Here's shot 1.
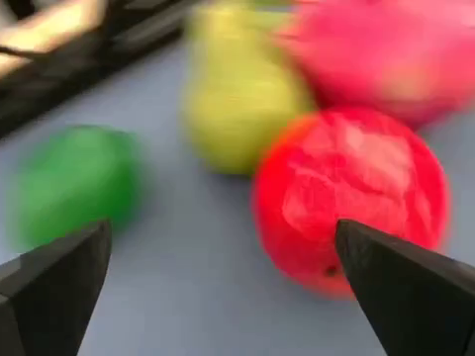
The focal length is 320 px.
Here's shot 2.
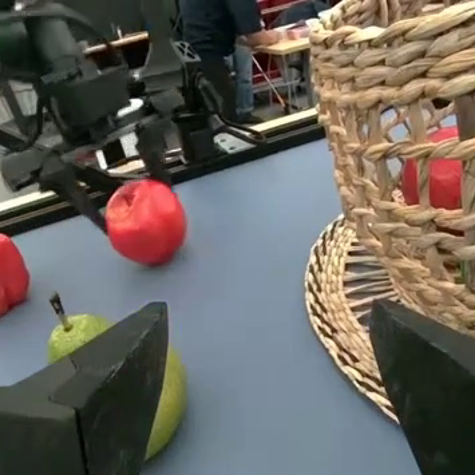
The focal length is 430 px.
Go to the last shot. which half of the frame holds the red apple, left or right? Left
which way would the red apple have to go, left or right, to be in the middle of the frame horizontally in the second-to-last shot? Left
